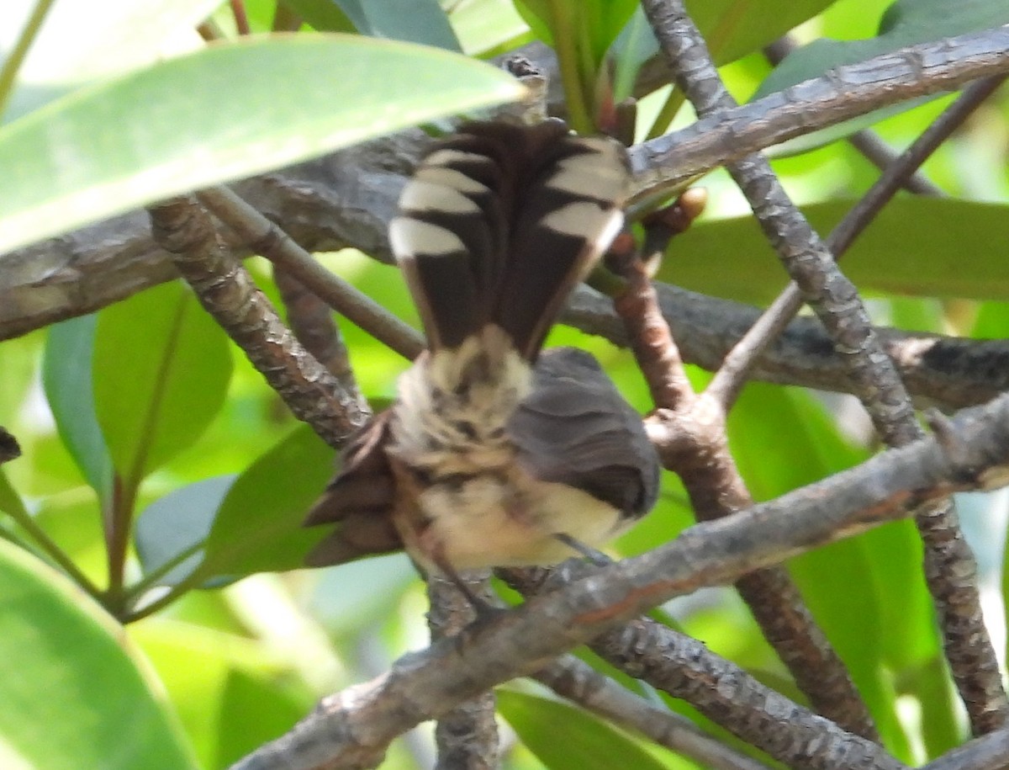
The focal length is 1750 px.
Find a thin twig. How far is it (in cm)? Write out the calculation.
Pixel: (722, 498)
Opposite edges: (626, 272), (868, 736)
Size in the image = √((868 - 626)² + (736 - 272)²) = 523 px
Physical size ≈ 13.6 cm
Distance from the camera = focal length · physical size / size in the image = 1750 · 13.6 / 523 = 45.5 cm
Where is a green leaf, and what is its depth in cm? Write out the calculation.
Pixel: (157, 376)
Opposite edges: (137, 483), (176, 281)
Size in the image = √((176 - 137)² + (483 - 281)²) = 206 px
Physical size ≈ 5.9 cm
Distance from the camera = focal length · physical size / size in the image = 1750 · 5.9 / 206 = 50.1 cm
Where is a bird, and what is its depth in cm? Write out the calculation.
Pixel: (490, 371)
Opposite edges: (458, 581), (535, 124)
Size in the image = √((535 - 458)² + (581 - 124)²) = 463 px
Physical size ≈ 10.5 cm
Distance from the camera = focal length · physical size / size in the image = 1750 · 10.5 / 463 = 39.7 cm
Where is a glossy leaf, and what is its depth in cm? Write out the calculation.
Pixel: (844, 565)
Opposite edges: (760, 386), (908, 750)
Size in the image = √((908 - 760)² + (750 - 386)²) = 393 px
Physical size ≈ 12.4 cm
Distance from the camera = focal length · physical size / size in the image = 1750 · 12.4 / 393 = 55.2 cm
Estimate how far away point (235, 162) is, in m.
0.268
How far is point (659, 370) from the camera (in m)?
0.450
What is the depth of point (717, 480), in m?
0.455
